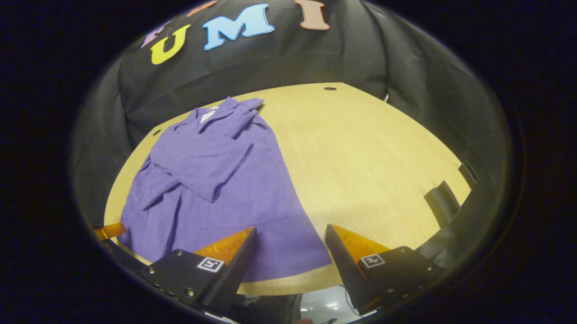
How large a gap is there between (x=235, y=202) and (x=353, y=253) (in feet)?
0.503

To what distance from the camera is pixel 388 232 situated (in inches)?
4.90

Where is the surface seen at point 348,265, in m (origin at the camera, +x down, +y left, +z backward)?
(0.079, -0.041, -0.071)

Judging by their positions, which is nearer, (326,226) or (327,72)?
(326,226)

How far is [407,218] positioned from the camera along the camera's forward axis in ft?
0.426

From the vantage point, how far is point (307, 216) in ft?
0.520

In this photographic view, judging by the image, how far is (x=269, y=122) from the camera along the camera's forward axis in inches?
13.13

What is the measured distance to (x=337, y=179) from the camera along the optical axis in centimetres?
19.3

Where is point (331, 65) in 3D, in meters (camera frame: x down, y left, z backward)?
(-0.564, -0.204, -0.529)

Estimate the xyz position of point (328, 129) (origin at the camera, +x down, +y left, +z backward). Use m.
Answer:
(-0.085, -0.080, -0.283)

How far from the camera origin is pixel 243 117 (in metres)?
0.304

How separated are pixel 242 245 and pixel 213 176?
14.1 cm

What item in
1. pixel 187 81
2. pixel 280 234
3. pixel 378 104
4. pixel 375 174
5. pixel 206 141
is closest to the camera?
pixel 280 234

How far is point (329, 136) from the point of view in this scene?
0.870 feet

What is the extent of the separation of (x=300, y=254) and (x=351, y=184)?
12.0 centimetres

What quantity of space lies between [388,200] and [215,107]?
0.606 metres

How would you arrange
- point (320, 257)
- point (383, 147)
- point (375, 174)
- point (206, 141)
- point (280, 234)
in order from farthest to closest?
point (206, 141)
point (383, 147)
point (375, 174)
point (280, 234)
point (320, 257)

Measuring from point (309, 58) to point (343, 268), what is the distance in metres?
0.787

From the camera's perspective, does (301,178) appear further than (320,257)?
Yes

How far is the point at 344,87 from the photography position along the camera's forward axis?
533 mm

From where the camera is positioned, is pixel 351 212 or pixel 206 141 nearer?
pixel 351 212

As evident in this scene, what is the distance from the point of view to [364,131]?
27.0cm

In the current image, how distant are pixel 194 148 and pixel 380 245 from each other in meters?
0.344
